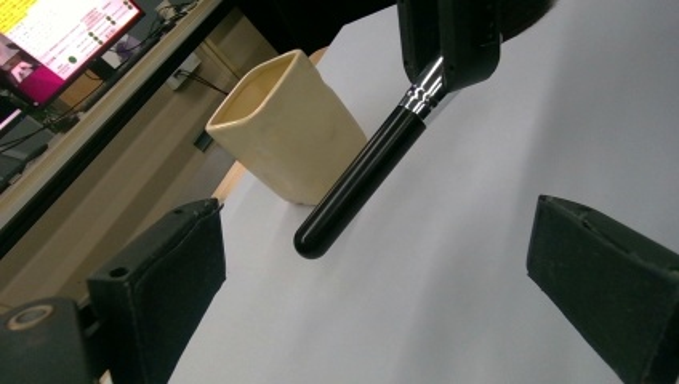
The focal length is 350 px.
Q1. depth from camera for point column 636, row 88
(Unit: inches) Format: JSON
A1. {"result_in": 8.2}

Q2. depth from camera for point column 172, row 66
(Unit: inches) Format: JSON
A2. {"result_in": 43.0}

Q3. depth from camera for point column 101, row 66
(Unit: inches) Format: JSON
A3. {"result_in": 61.3}

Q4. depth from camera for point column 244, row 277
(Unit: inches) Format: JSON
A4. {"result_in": 12.8}

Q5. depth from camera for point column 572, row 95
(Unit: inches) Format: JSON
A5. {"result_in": 9.2}

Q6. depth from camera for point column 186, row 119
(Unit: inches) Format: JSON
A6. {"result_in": 56.2}

